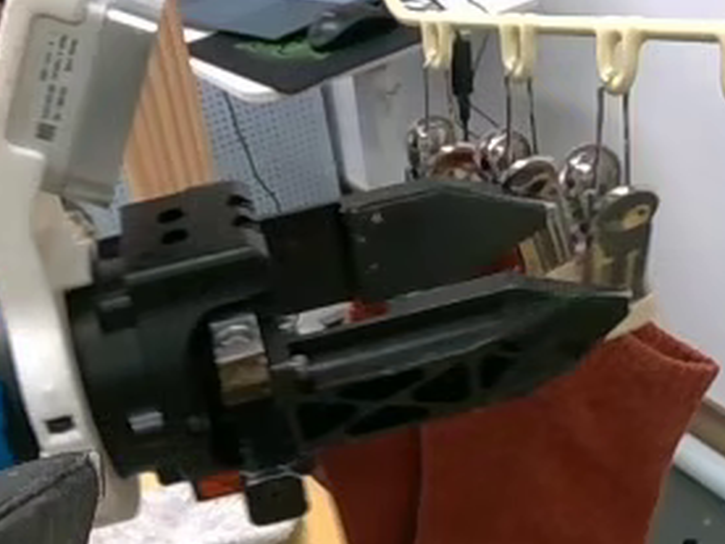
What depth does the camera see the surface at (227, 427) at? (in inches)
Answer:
7.9
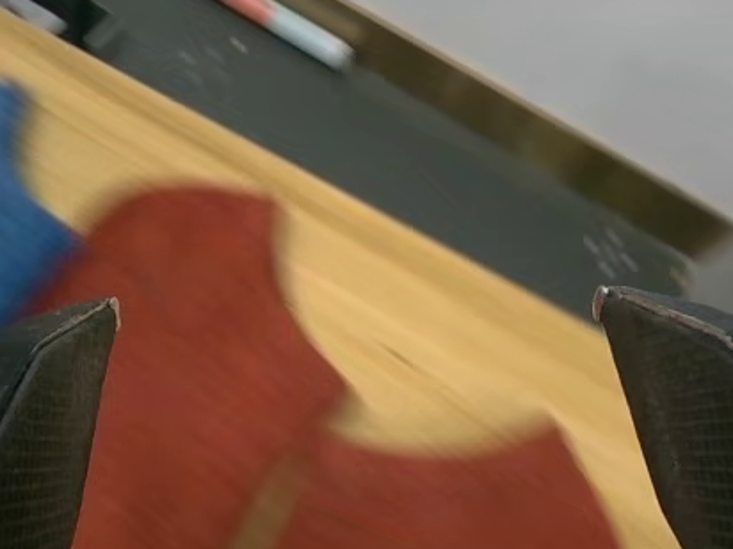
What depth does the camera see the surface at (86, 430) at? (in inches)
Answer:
3.5
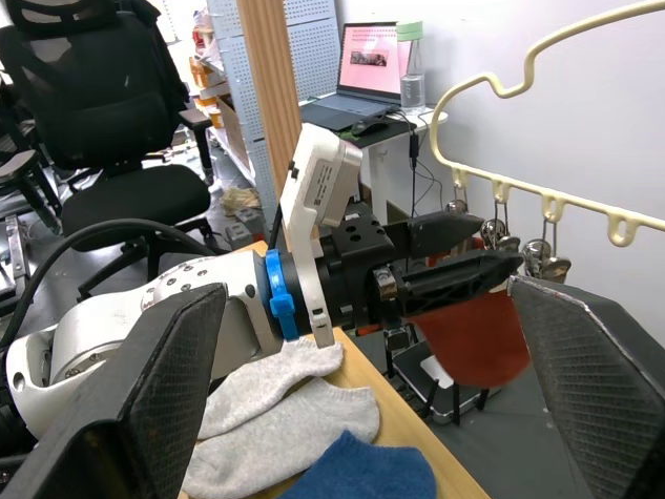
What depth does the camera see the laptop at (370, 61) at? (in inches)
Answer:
53.4
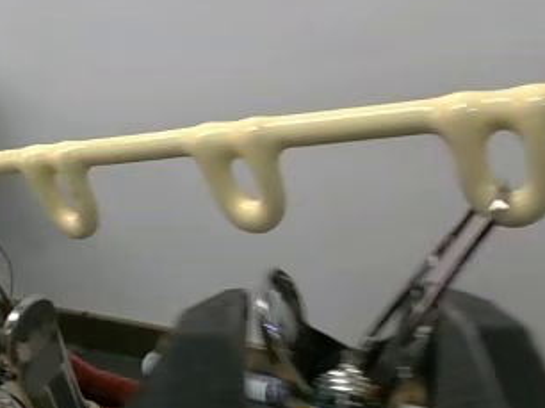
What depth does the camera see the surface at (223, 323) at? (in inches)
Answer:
3.5
